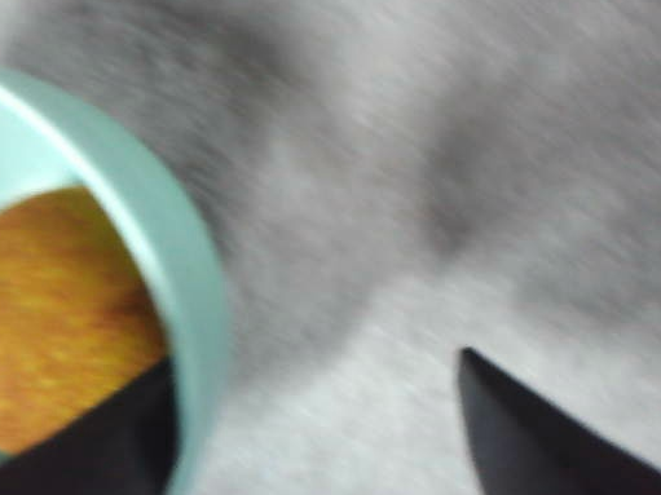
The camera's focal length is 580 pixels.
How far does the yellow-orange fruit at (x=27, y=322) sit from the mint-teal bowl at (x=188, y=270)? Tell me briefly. Estimated: 0.037 metres.
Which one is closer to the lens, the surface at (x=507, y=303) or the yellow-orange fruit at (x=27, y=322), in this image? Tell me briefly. Looks like the yellow-orange fruit at (x=27, y=322).
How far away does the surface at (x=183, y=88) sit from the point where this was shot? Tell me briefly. Roughly 0.145 metres.
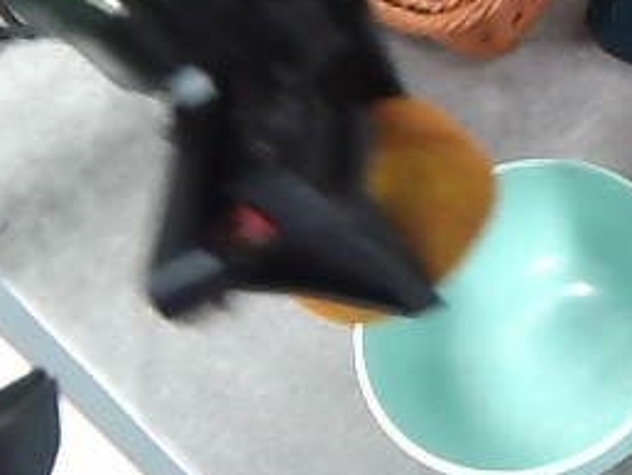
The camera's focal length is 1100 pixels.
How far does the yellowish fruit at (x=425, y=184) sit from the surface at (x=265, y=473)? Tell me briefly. Estimated: 0.188 metres.
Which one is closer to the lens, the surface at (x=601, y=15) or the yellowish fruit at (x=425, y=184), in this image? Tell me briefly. Looks like the yellowish fruit at (x=425, y=184).
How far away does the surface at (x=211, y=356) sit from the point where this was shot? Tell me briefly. Roughly 0.488 metres.
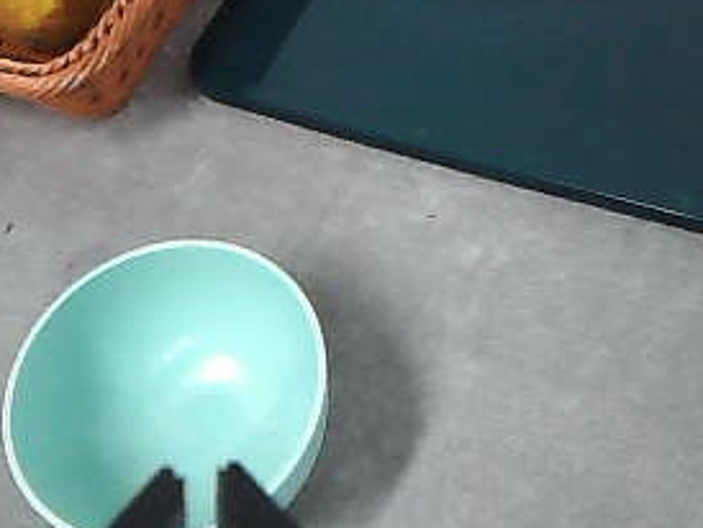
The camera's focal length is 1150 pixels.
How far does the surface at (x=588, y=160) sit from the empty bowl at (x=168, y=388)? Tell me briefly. Estimated: 0.189 metres.
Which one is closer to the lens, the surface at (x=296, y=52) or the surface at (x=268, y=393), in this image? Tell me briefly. Looks like the surface at (x=268, y=393).
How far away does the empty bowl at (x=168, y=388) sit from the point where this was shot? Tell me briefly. Roughly 0.455 metres.
